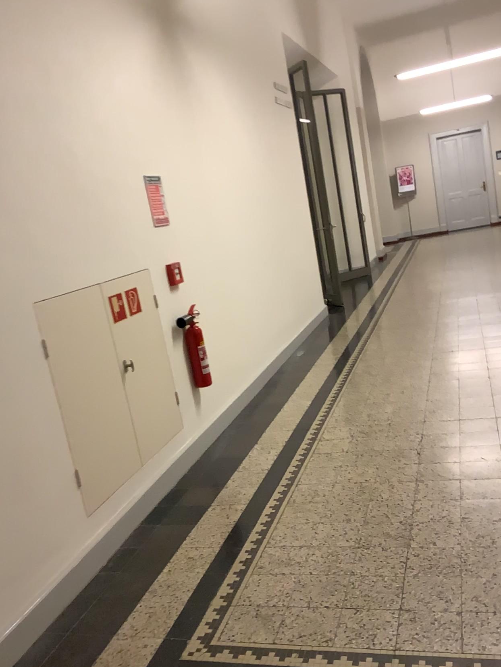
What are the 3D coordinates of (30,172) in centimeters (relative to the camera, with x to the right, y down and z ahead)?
(-95, -70, 277)

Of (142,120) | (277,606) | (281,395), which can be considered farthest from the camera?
(281,395)

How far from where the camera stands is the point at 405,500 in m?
2.95

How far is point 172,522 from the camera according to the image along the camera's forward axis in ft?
10.4

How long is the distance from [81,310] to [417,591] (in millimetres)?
1878

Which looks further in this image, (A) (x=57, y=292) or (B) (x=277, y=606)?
(A) (x=57, y=292)

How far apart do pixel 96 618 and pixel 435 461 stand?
1796 mm

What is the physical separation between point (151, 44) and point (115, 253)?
1597 mm

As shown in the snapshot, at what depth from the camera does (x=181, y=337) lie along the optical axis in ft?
13.3

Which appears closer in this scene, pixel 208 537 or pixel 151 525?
pixel 208 537

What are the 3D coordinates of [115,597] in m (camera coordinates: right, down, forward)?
(-0.55, 1.07, 2.59)

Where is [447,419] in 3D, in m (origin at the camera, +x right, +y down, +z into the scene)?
(1.17, 0.51, 3.83)

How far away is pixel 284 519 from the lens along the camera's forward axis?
301cm

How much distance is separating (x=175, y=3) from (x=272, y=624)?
164 inches

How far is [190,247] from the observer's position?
439 cm

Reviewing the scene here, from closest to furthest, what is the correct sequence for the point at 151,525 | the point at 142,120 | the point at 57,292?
1. the point at 57,292
2. the point at 151,525
3. the point at 142,120

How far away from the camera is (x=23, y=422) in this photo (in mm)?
2545

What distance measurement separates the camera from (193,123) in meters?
4.67

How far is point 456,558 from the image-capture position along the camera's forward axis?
2.44 metres

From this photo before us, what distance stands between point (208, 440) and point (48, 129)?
217 cm

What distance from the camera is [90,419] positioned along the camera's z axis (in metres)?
3.01

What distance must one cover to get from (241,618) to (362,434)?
174 centimetres

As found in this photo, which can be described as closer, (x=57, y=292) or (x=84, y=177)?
(x=57, y=292)
